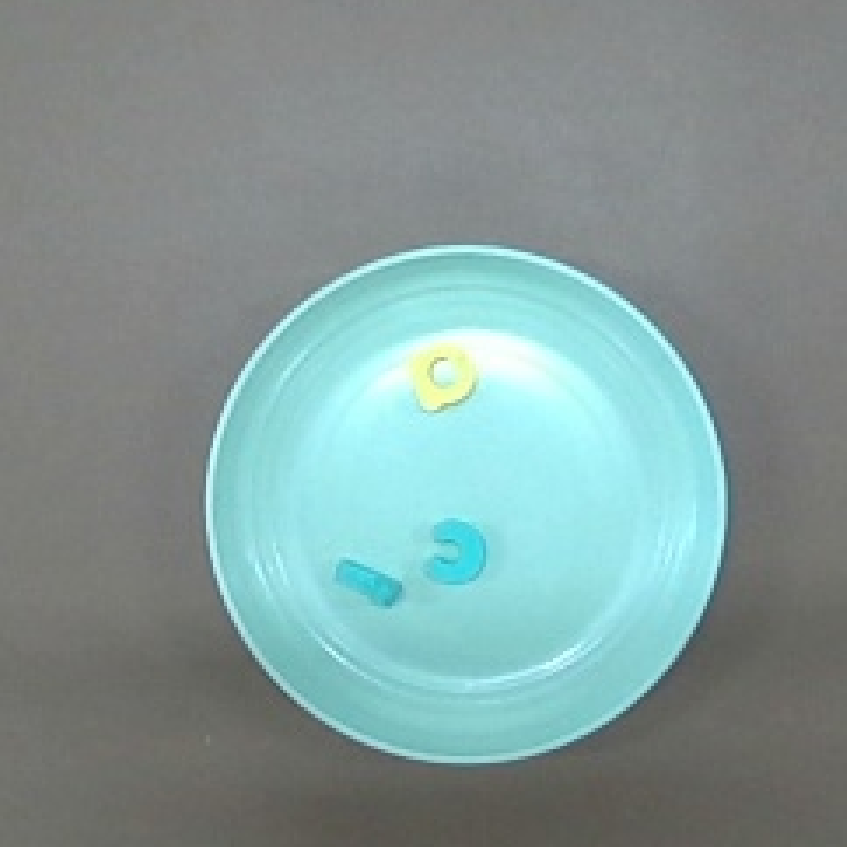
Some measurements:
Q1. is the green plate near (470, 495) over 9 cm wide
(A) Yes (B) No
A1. A

